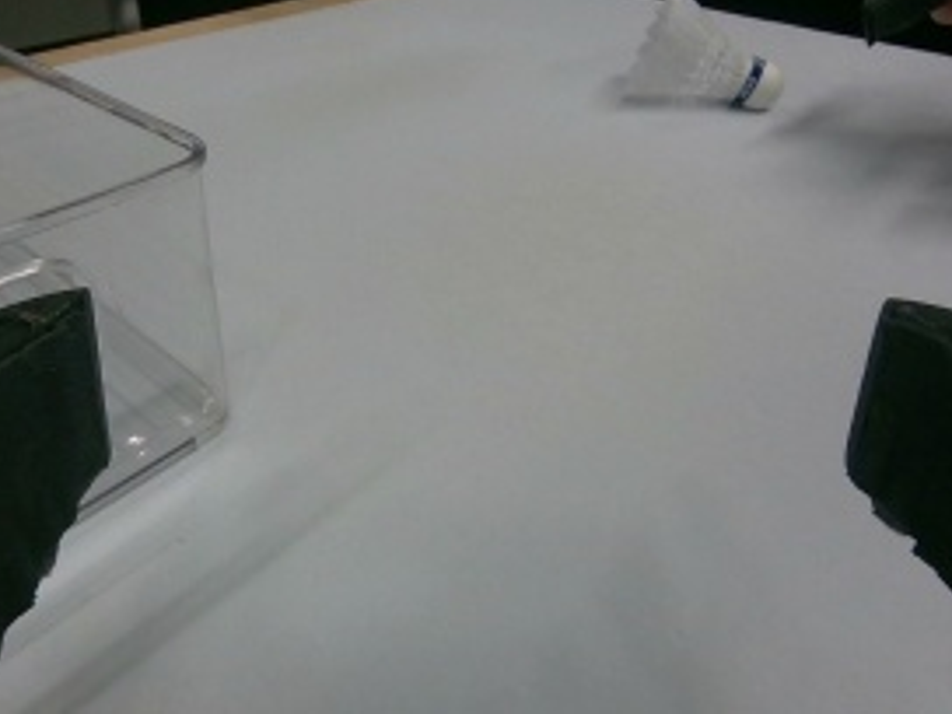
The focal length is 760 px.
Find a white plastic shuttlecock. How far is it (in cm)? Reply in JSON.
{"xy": [691, 64], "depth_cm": 41.0}
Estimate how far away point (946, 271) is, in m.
0.28
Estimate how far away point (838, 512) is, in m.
0.19
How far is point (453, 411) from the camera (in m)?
0.21
